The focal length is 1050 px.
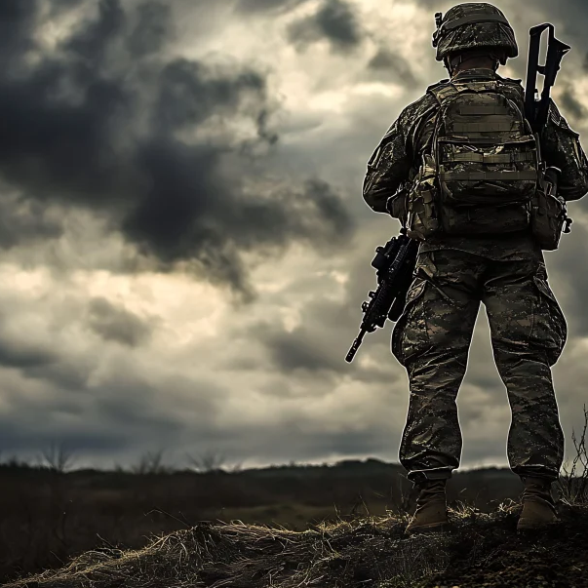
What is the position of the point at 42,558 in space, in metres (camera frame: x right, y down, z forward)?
(-3.00, 3.14, 12.62)

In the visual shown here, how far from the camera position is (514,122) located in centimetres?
685

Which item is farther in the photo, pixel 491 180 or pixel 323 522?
pixel 323 522

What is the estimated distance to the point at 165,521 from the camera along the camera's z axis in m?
9.79

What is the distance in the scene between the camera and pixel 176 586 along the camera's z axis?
7480 mm

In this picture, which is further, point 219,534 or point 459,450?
point 219,534

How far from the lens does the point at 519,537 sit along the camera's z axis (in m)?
6.42

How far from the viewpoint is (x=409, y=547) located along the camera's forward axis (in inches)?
262

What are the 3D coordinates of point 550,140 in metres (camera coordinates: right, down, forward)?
(1.78, -1.06, 7.27)

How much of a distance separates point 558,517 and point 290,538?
2308mm

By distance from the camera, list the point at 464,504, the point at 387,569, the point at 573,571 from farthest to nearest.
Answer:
the point at 464,504 → the point at 387,569 → the point at 573,571

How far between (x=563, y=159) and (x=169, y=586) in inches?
161

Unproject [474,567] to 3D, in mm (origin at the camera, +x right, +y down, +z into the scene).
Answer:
(993, 1501, 5849)

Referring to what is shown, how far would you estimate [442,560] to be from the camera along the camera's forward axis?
20.8 feet

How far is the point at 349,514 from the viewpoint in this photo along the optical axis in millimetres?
9084

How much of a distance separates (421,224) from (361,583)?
230 centimetres

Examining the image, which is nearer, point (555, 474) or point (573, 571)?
point (573, 571)

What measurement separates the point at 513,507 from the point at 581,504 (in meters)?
0.47

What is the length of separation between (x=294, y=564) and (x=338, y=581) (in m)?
0.93

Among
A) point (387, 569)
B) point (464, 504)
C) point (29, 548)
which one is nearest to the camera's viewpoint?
point (387, 569)

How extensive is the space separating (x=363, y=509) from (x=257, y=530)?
1.10 meters

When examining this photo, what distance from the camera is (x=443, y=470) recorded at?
22.7 feet

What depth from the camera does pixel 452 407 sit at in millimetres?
6944
